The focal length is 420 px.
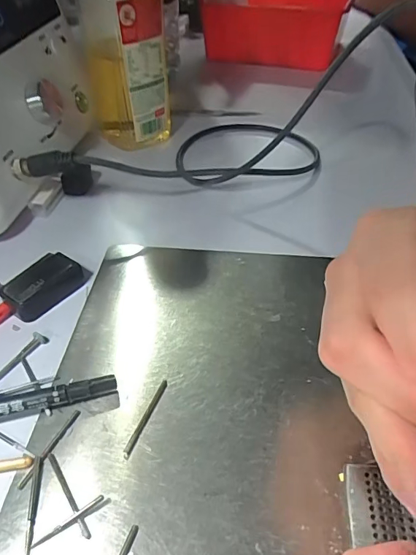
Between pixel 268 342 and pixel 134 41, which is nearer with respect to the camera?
pixel 268 342

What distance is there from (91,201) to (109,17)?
5.62 inches

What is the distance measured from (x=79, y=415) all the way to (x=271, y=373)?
104mm

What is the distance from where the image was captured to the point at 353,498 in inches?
6.89

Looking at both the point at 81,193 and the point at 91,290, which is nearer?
the point at 91,290

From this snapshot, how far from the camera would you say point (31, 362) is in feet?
0.763

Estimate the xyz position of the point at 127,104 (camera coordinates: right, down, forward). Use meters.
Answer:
(-0.072, -0.152, 0.387)

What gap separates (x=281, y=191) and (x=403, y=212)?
200 millimetres

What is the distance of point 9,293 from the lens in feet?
0.825

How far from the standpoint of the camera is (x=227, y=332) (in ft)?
0.823

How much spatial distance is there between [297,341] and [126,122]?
277mm

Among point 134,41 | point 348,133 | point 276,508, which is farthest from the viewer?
point 348,133

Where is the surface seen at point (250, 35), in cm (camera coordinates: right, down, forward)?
(5.5, -31.6, 59.6)

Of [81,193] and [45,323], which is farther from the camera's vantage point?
[81,193]

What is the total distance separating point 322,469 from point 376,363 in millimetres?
83

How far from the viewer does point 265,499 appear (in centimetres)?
17.7

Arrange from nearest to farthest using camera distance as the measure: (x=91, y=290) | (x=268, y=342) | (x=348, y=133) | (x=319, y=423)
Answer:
(x=319, y=423)
(x=268, y=342)
(x=91, y=290)
(x=348, y=133)

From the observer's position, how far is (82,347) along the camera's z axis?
24.1 cm

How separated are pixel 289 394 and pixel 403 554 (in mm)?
105

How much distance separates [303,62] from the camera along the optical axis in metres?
0.661

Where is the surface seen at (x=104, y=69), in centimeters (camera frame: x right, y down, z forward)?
(-8.7, -17.3, 37.0)

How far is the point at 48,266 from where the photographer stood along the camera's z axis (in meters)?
0.265

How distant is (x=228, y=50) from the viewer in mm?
635
